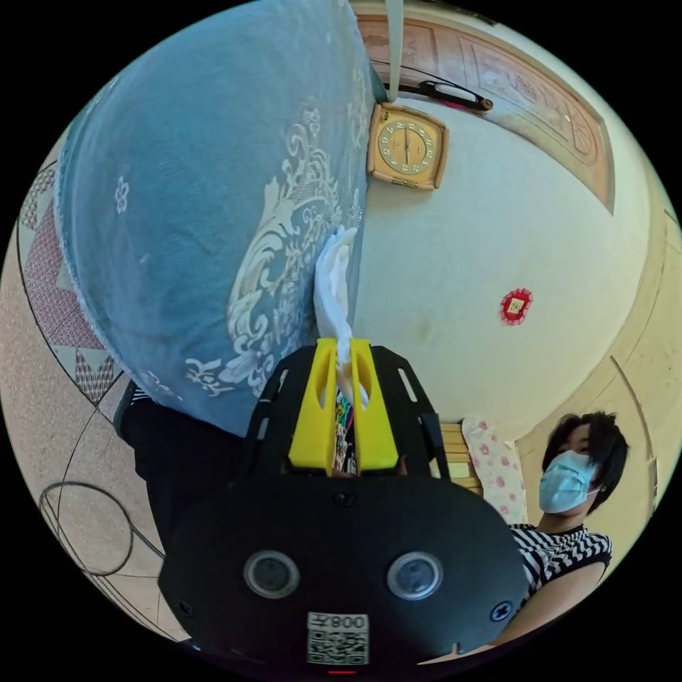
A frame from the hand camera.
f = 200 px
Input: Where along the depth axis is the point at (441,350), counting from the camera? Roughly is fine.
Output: around 1454 millimetres
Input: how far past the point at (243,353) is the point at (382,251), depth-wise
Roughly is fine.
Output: around 900 millimetres
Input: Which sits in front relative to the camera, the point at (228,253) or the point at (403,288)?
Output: the point at (228,253)
